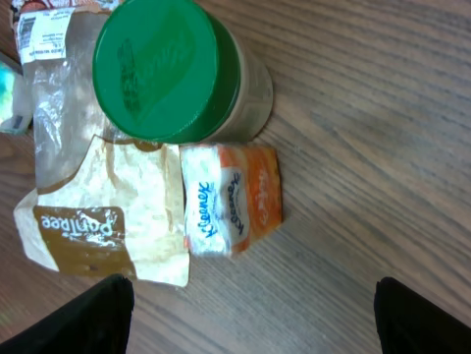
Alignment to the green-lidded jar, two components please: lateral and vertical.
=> Correction is 0.033 m to the left and 0.050 m up.
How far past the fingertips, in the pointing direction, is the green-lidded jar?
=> 0.067 m in the pointing direction.
